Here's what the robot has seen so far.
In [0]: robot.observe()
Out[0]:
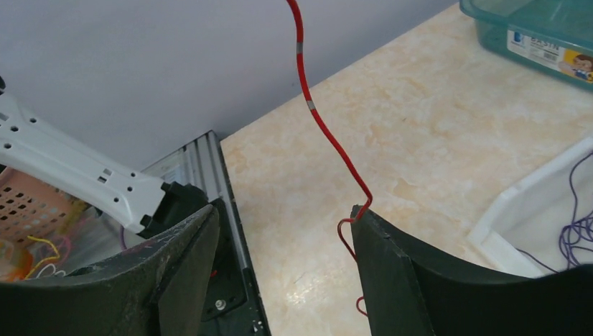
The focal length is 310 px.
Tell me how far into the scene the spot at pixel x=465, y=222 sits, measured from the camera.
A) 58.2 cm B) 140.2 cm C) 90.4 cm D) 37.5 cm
D
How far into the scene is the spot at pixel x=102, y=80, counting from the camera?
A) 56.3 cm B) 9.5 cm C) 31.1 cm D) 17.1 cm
A
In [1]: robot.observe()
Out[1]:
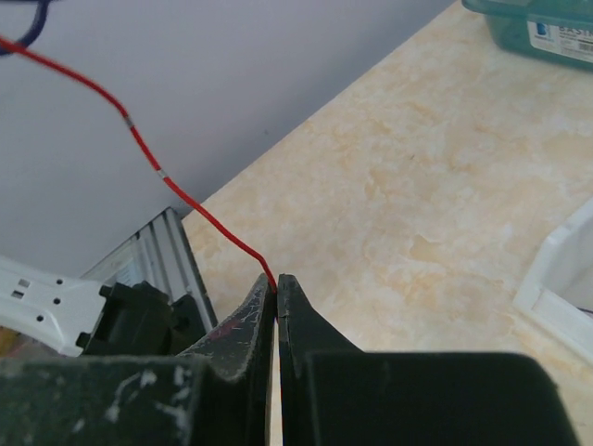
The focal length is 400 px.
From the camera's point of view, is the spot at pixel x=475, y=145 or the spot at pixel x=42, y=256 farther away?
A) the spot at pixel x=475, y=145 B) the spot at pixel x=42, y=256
B
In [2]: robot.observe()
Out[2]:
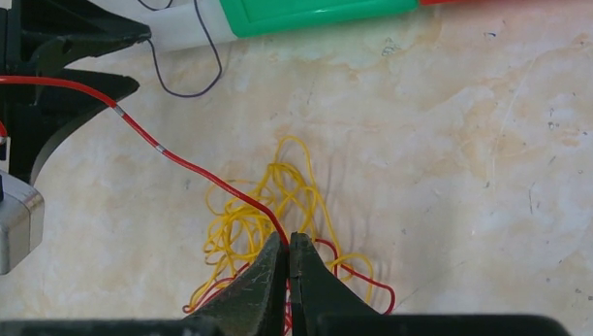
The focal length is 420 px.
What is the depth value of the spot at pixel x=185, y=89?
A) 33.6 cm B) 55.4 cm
A
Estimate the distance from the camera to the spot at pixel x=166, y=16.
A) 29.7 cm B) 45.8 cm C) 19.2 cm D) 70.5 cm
A
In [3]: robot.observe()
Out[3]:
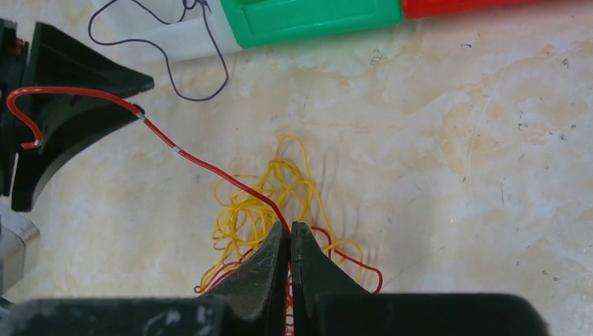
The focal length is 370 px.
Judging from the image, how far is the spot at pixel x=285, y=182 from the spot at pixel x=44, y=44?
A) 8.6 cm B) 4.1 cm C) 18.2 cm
C
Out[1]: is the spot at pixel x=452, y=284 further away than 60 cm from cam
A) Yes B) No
B
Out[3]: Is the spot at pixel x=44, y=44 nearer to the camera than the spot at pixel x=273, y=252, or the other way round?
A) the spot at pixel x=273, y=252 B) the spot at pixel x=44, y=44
A
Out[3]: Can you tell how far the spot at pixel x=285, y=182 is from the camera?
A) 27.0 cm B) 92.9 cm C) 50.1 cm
A
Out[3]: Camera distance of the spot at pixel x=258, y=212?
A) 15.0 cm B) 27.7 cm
B
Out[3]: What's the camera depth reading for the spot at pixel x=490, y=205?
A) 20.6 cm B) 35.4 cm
A
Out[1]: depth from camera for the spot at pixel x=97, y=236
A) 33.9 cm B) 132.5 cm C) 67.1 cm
C
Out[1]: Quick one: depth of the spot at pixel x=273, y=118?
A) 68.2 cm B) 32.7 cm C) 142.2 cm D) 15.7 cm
A
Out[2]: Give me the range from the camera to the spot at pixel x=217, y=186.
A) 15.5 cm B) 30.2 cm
B
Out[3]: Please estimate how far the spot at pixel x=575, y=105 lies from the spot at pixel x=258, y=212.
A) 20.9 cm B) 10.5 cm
A
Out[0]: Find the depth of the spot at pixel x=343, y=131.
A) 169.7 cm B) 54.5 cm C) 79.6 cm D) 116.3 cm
B
